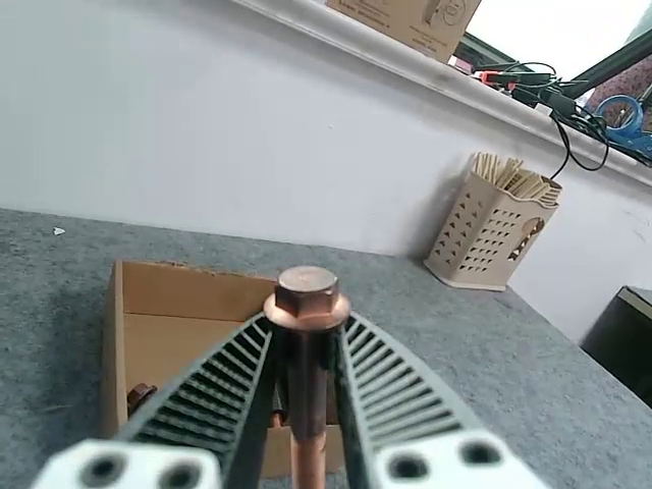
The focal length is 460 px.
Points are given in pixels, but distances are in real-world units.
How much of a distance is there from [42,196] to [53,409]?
0.775 ft

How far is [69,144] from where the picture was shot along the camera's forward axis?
42.1cm

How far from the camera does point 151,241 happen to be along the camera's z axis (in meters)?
0.472

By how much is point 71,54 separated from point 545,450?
0.543 meters

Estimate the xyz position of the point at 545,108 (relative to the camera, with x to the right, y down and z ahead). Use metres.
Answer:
(0.322, -0.199, 0.676)

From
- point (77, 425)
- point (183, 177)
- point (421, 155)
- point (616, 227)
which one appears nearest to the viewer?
point (77, 425)

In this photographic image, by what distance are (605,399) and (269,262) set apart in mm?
439

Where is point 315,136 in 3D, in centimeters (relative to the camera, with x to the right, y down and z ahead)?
(-1.2, -12.5, 52.9)

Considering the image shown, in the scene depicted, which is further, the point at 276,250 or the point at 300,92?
the point at 276,250

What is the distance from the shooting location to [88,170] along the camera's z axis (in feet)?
1.440

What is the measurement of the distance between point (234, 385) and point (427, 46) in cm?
52.5

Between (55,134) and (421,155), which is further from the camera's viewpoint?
(421,155)

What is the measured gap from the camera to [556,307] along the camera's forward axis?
97.6 centimetres

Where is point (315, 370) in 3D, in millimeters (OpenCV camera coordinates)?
(-3, 32, 118)

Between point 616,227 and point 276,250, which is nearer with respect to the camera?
point 276,250

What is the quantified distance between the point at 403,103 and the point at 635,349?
37.95 inches

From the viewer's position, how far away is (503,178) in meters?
0.692

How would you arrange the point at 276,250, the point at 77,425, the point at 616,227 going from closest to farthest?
the point at 77,425
the point at 276,250
the point at 616,227

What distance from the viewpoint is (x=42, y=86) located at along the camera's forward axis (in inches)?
15.29

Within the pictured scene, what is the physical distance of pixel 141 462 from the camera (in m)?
0.073

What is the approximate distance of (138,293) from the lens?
0.357 metres

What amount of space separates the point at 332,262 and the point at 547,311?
60.2 cm

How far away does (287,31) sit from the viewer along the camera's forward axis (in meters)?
0.455
